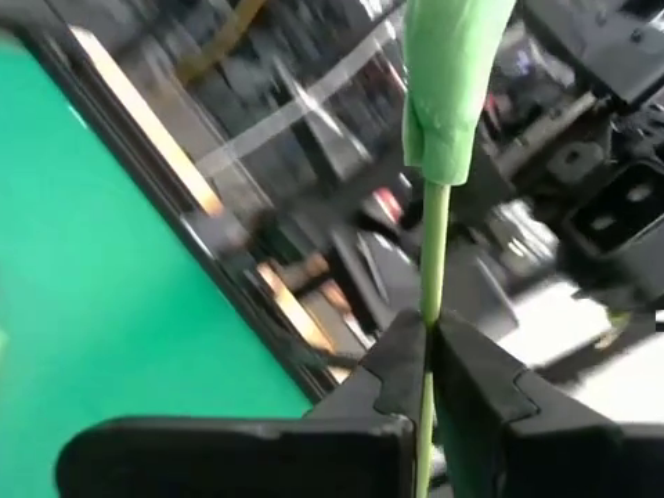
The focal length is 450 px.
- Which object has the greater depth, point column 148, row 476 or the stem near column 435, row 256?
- The stem near column 435, row 256
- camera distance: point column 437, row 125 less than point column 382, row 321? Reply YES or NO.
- YES
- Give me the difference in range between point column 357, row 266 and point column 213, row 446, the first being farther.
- ~93.6 cm
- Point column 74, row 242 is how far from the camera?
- ~44.2 cm
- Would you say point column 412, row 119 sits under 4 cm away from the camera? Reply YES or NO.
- NO
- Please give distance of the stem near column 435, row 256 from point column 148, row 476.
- ~6.8 cm
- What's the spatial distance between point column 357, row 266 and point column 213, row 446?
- ~93.9 cm
